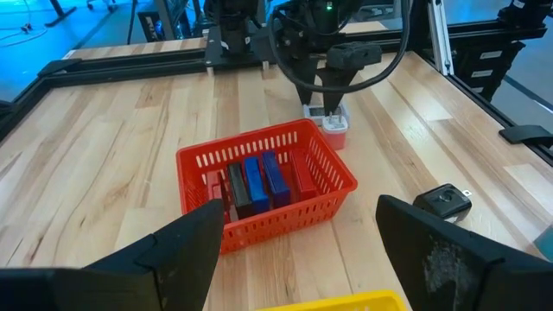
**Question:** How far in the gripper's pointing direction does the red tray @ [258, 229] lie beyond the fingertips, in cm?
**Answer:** approx. 11.4 centimetres

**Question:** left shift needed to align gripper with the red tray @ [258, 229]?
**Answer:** yes

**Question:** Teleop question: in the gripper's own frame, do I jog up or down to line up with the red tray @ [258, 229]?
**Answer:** down

